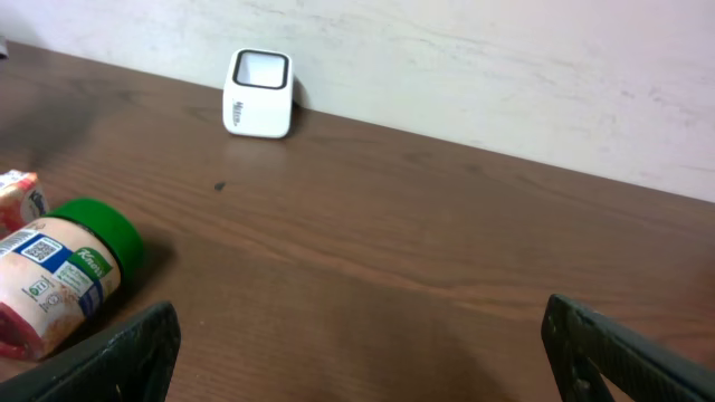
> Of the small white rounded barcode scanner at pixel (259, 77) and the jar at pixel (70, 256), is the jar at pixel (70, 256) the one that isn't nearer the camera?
No.
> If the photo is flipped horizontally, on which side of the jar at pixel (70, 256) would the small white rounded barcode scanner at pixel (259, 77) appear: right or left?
Left.
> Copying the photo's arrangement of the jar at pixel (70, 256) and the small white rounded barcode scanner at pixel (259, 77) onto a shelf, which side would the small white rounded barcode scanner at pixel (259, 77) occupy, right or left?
Right.
